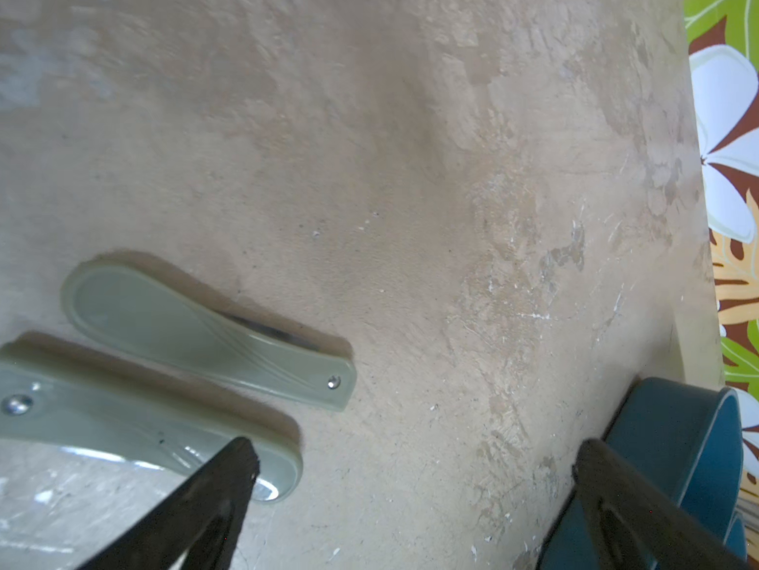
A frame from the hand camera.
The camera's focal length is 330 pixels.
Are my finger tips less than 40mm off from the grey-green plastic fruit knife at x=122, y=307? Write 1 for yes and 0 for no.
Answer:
0
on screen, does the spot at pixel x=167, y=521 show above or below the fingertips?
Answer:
below
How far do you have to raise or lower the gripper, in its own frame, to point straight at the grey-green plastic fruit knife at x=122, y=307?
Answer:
35mm up
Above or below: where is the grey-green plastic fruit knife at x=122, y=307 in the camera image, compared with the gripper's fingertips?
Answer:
above
